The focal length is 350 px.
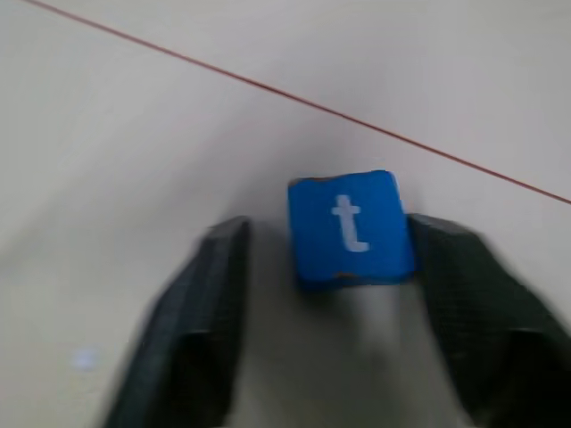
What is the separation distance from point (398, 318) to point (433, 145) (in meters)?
0.060

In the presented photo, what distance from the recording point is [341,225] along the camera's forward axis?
0.095 metres

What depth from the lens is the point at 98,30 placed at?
155 millimetres

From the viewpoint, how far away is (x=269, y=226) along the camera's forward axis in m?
0.107

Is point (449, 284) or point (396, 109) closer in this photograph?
point (449, 284)

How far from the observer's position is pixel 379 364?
3.45 inches

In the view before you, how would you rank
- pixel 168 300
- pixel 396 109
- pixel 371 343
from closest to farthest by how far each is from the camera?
pixel 168 300 < pixel 371 343 < pixel 396 109

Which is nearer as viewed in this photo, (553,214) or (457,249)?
(457,249)

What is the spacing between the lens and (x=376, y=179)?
0.328 ft

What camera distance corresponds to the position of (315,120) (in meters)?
0.127

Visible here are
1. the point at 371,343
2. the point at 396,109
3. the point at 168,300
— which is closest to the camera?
the point at 168,300

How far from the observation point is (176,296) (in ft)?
0.223

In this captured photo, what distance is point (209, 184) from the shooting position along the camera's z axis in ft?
0.379

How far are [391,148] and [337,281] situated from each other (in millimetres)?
54

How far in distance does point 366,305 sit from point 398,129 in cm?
6.3

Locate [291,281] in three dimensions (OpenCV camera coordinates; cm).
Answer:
(0.3, 1.9, 9.9)

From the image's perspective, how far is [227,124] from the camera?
12.8 cm

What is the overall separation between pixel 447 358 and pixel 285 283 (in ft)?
0.142

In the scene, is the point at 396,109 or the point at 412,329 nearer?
the point at 412,329

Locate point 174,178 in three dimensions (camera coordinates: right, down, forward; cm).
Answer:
(-3.5, -1.2, 11.7)

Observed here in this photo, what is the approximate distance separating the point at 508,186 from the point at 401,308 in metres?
0.055

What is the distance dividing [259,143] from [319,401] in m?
0.082

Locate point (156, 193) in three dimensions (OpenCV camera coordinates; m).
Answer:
(-0.040, -0.006, 0.114)
